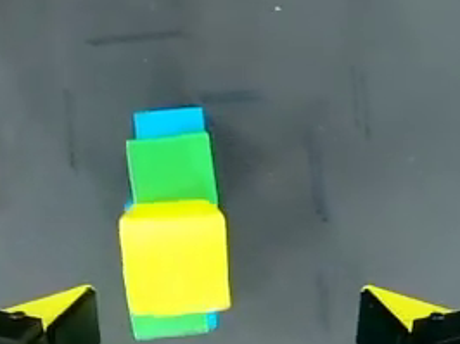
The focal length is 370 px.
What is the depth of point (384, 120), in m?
0.207
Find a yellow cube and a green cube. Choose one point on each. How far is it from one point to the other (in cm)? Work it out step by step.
Yellow cube: at (173, 241), depth: about 9.9 cm
Green cube: at (170, 166), depth: about 13.0 cm
Difference in the image plane: about 2.2 cm
Depth difference = 13.0 - 9.9 = 3.1 cm
Straight-line distance = sqrt(difference in the image plane^2 + depth difference^2) = sqrt(2.2^2 + 3.1^2) = 3.8 cm
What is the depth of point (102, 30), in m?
0.176
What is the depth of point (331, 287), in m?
0.205
